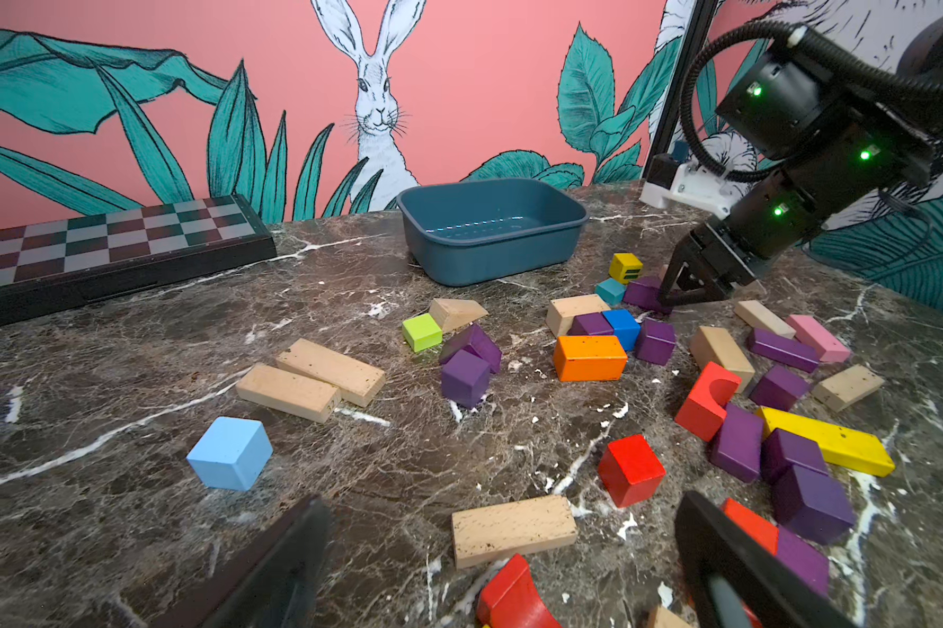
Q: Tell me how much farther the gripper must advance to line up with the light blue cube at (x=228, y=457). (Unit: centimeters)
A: 9.0 cm
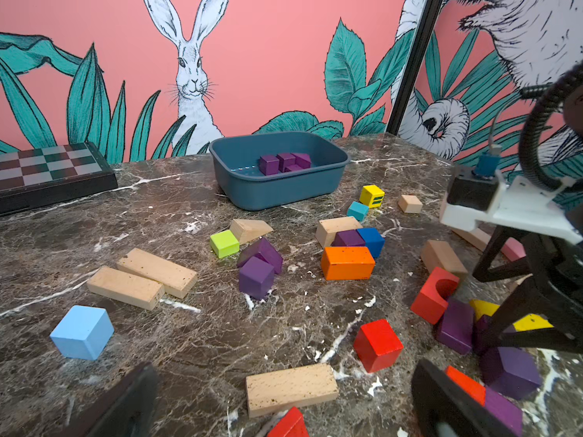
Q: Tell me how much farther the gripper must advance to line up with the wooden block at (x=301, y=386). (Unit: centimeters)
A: 7.3 cm
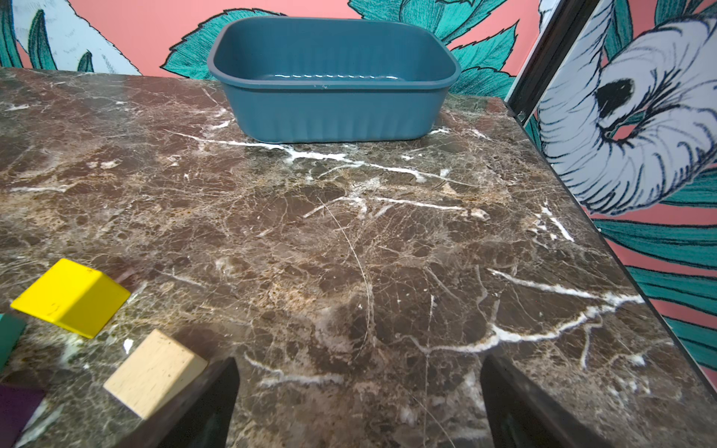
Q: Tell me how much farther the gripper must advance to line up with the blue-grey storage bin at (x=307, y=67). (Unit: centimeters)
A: 33.0 cm
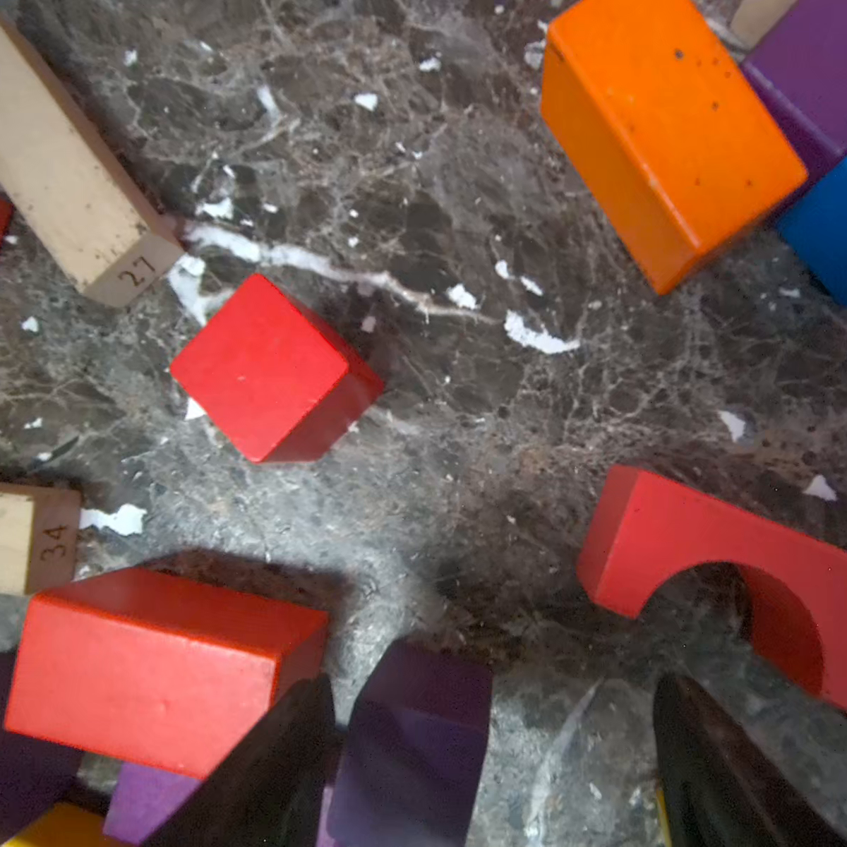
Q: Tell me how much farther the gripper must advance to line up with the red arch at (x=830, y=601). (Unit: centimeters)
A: 1.3 cm
